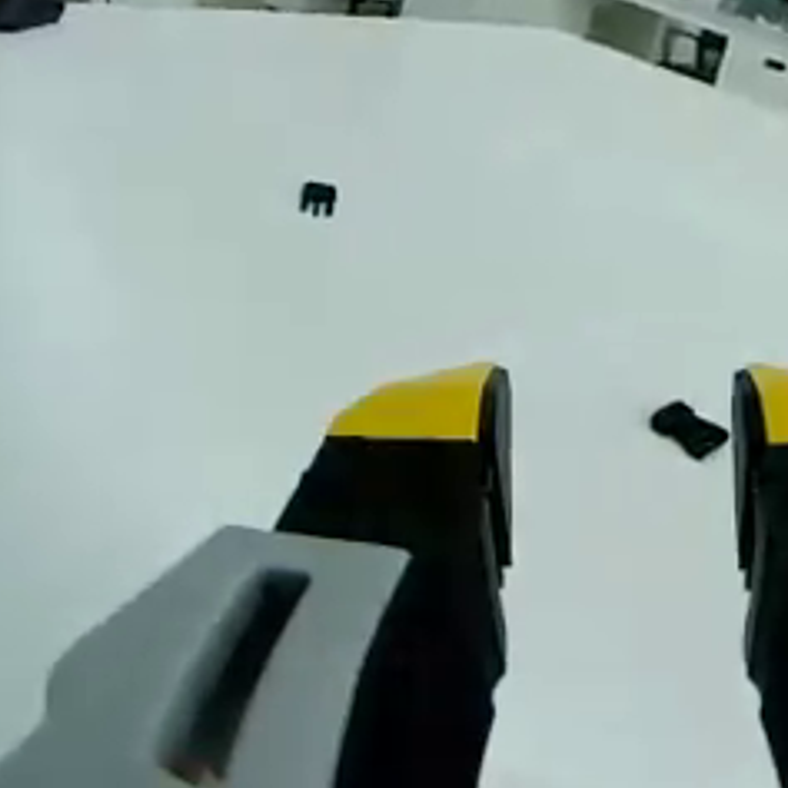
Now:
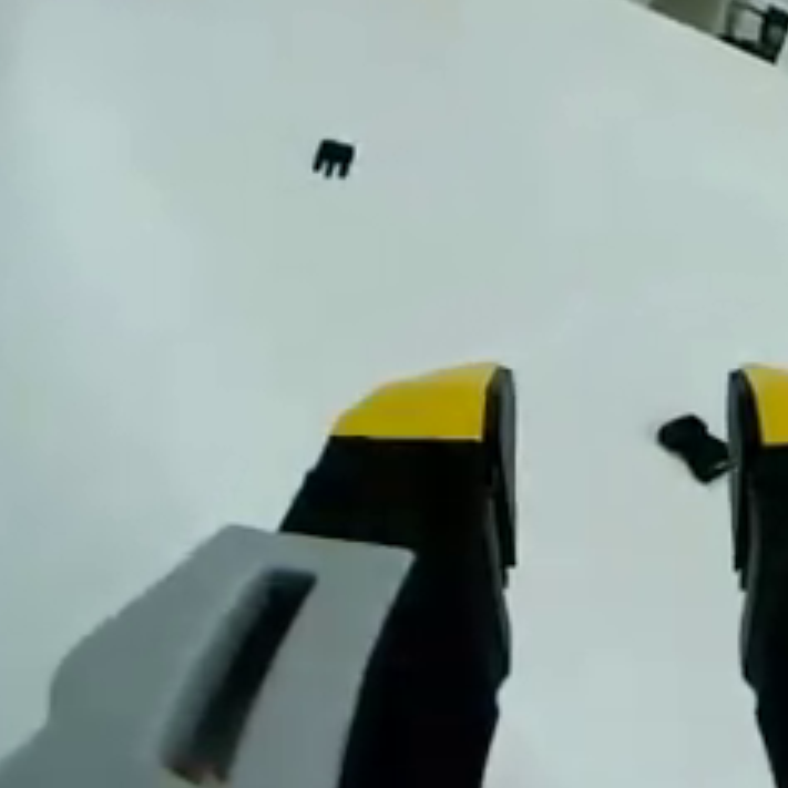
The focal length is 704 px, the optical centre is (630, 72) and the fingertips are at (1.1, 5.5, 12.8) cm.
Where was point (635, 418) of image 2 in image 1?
[626, 415]
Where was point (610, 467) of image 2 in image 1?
[605, 464]
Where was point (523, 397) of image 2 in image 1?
[515, 399]
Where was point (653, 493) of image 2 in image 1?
[651, 480]
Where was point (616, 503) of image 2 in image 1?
[614, 503]
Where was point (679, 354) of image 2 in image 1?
[659, 355]
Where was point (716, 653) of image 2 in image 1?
[719, 651]
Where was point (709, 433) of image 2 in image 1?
[697, 416]
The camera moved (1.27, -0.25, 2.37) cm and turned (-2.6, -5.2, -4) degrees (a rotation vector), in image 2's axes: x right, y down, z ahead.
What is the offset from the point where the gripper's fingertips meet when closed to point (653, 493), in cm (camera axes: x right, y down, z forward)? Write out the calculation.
Same point in image 1: (651, 480)
Lens distortion: large, but it mostly cancels out here
Without the rotation = (651, 480) rotated by (2.6, 5.2, 4) degrees = (687, 443)
Parallax in y = 443 − 493 = -50 px
Pixels from centre = 443 − 72 = 371 px
Depth = (focal length × move down − pixels from centre × move ahead) / parallax = (704 × (-0.25) − 371 × 2.37) / (-50) = (-176 − 879.27) / (-50) = -1055.27 / (-50) = 21.1 cm
Right of the camera ≈ 0.8 cm
Down from the camera ≈ 14.5 cm
From the fingertips = (right, down, depth) − fingertips = (0.8, 14.5, 21.1) − (1.1, 5.5, 12.8) = (-0.3, 9.0, 8.3) cm
If I closed now, would that point be between the fingertips? no
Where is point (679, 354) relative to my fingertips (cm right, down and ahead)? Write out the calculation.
Same point in image 1: (659, 355)
Lens distortion: too large to triangulate
Estimated depth ≈ 29.2 cm
Right of the camera ≈ 2.2 cm
Down from the camera ≈ 12.4 cm
From the fingertips = (right, down, depth) − fingertips = (2.2, 12.4, 29.2) − (1.1, 5.5, 12.8) = (1.1, 6.9, 16.4) cm
If I closed now, would that point be between the fingertips? no
